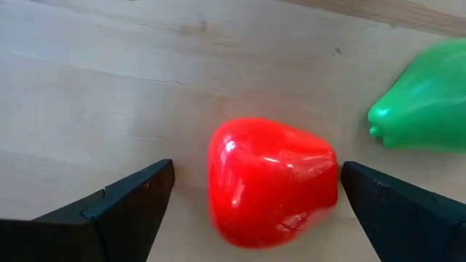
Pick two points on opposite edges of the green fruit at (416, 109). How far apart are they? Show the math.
Actual span ≈ 3.8 cm
Opposite edges: (416, 56), (416, 148)
Span in the image = 148 - 56 = 92 px
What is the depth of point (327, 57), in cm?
9.7
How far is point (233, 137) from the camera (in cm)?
8.8
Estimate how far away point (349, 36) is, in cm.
9.6
